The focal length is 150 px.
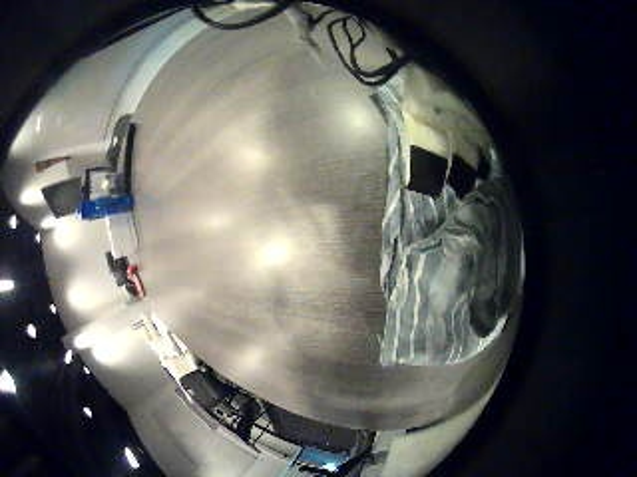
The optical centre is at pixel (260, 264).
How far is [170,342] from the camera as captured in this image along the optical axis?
5.558 ft

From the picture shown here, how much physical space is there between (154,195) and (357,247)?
43.5 centimetres

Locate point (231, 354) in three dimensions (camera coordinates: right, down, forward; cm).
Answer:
(-5.9, 19.9, 29.4)

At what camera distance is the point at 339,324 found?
14.2 cm

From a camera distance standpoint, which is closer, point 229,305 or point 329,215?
point 329,215

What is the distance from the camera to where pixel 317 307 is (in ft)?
0.496

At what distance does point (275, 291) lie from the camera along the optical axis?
6.99 inches

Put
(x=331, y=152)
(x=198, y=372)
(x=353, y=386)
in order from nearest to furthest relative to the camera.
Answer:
(x=331, y=152), (x=353, y=386), (x=198, y=372)

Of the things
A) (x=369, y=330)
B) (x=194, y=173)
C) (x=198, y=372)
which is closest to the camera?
(x=369, y=330)

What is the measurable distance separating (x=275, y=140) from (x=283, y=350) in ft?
0.877

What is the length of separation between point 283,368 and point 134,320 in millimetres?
4807

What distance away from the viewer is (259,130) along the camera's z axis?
5.02 inches

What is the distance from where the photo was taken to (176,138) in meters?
0.209

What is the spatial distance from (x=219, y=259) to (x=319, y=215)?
5.98 inches

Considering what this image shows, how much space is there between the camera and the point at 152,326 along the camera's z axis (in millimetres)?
2318

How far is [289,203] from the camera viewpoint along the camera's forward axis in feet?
0.451

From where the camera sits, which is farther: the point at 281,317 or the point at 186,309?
the point at 186,309

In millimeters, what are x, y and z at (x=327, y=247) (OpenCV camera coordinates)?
(63, -16, 129)

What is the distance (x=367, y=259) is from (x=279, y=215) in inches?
3.66

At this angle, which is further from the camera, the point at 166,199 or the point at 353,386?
the point at 166,199

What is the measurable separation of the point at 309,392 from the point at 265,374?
89mm

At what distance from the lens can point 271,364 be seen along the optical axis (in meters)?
0.226

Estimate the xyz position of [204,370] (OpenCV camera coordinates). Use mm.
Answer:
(-390, 757, 880)
